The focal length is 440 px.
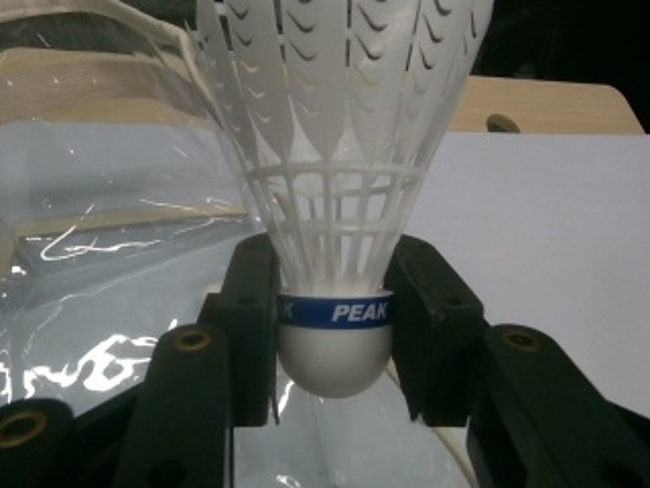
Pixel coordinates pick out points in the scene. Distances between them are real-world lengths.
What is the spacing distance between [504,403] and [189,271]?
1.002ft

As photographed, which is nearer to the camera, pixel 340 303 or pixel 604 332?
pixel 340 303

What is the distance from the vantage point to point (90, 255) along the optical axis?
0.318 metres

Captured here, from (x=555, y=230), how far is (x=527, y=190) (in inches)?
2.05

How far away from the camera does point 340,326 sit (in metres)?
0.088

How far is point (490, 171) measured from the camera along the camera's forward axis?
49.0 cm

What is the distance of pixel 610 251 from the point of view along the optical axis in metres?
0.501

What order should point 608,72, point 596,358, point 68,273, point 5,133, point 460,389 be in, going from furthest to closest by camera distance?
point 608,72 → point 596,358 → point 5,133 → point 68,273 → point 460,389

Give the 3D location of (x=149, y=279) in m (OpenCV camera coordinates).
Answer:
(-0.135, 0.027, 0.327)

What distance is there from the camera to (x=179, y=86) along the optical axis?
244 millimetres

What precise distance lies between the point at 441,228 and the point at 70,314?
33.1 centimetres

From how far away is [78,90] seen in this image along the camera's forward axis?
24.8cm

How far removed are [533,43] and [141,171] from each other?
4.741ft

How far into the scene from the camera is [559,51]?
1.410 metres

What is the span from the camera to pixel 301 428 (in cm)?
32.0

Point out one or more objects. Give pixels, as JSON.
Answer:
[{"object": "blue band reading PEAK", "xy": [338, 314]}, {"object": "clear plastic bag", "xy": [11, 204]}]

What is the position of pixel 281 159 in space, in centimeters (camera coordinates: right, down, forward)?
(-0.8, -1.5, 7.8)

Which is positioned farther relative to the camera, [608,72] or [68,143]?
[608,72]
